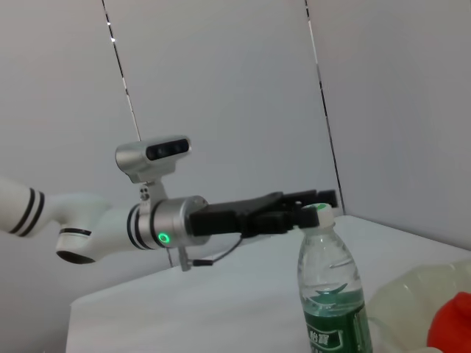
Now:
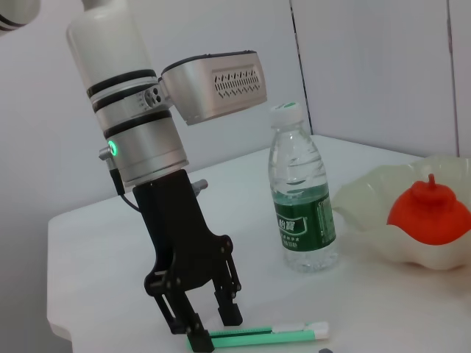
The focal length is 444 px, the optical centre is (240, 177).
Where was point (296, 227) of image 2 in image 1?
[330, 341]
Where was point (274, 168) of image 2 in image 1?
[303, 272]
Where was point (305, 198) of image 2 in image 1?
[338, 309]
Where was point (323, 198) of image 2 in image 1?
[359, 308]
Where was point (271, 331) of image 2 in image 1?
out of view
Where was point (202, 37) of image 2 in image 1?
[233, 120]
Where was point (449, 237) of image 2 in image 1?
out of view
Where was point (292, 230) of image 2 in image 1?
[326, 344]
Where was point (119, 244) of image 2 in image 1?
[140, 337]
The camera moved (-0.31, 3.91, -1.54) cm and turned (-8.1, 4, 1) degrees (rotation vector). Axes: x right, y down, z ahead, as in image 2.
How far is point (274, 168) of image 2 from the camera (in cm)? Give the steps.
In image 1: (303, 272)
Lens distortion: small
Without the rotation = (303, 272) rotated by (8.1, -4, -1) degrees = (272, 207)
Disparity in y = 207 − 168 = 39 px
Pixels from centre = 207 − 177 = 30 px
Depth = (focal length × move down − pixels from centre × move ahead) / disparity = (444 × 3.91 − 30 × (-1.54)) / 39 = (1736.04 − (-46.2)) / 39 = 1782.24 / 39 = 45.7 cm
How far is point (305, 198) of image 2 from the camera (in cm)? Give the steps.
In image 1: (338, 309)
Lens distortion: small
Without the rotation = (338, 309) rotated by (8.1, -4, -1) degrees = (305, 240)
Disparity in y = 240 − 198 = 42 px
Pixels from centre = 240 − 177 = 63 px
Depth = (focal length × move down − pixels from centre × move ahead) / disparity = (444 × 3.91 − 63 × (-1.54)) / 42 = (1736.04 − (-97.02)) / 42 = 1833.06 / 42 = 43.6 cm
